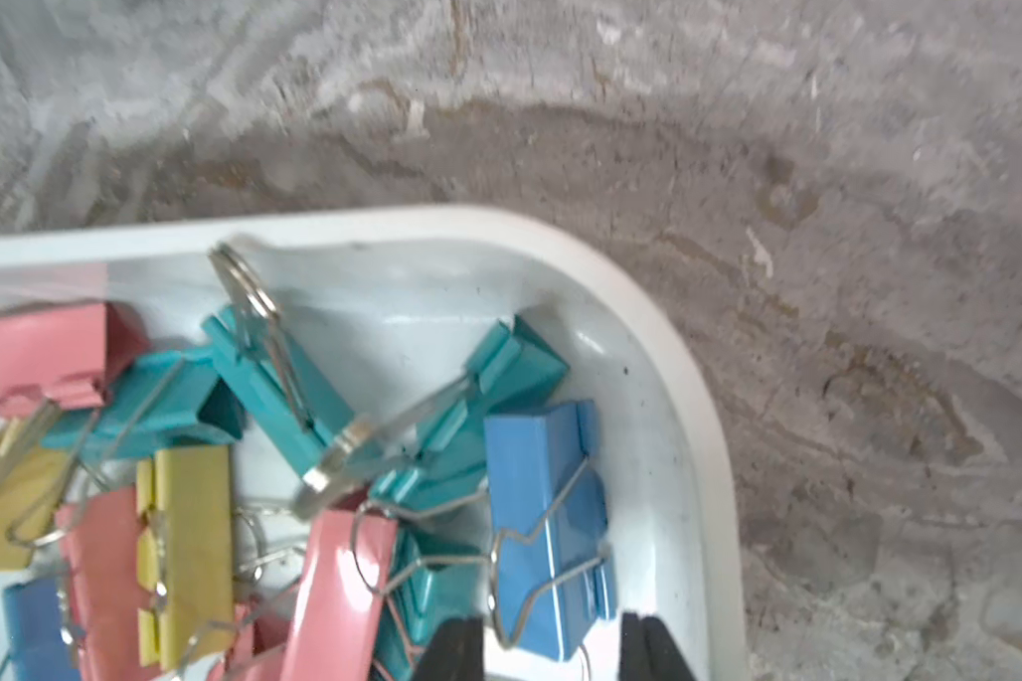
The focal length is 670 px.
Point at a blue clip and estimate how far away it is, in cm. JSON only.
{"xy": [551, 580], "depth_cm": 14.7}
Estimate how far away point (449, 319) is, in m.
0.18
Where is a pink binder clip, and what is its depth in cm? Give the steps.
Pixel: (21, 360)
Endpoints: (27, 312), (40, 403)
Apparent span = √((40 - 27)² + (403 - 312)²) = 92 px
Physical span ≈ 2.4 cm
Depth = focal length × physical span / apparent span = 670 × 2.4 / 92 = 17.5 cm
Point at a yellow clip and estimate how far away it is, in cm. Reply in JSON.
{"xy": [187, 546], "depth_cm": 17.9}
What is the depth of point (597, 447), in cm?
16.9
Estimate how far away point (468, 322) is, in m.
0.18
